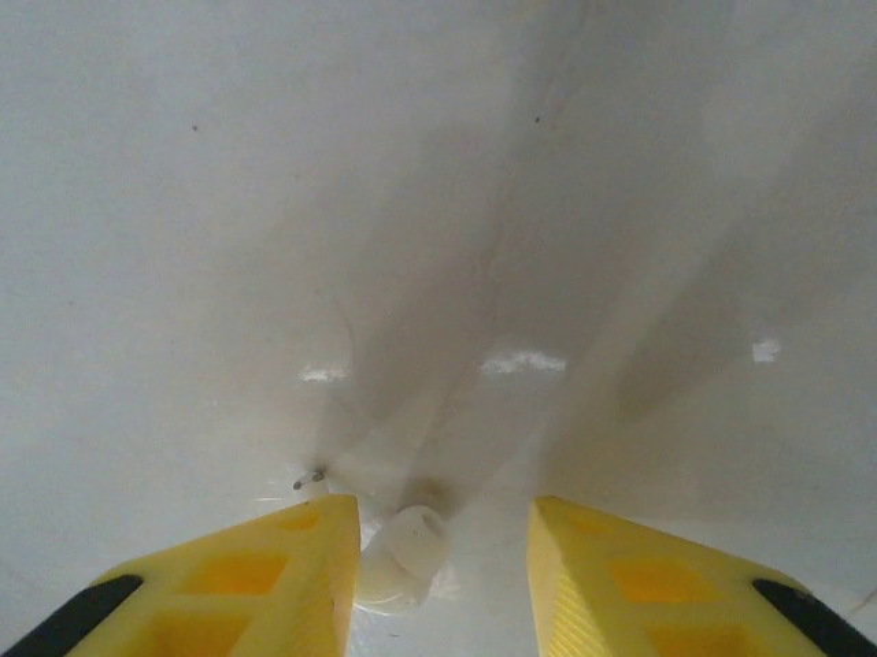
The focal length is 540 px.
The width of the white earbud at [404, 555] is 13 mm.
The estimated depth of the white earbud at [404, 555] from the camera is 94 mm.
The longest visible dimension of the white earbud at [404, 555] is 20 mm.
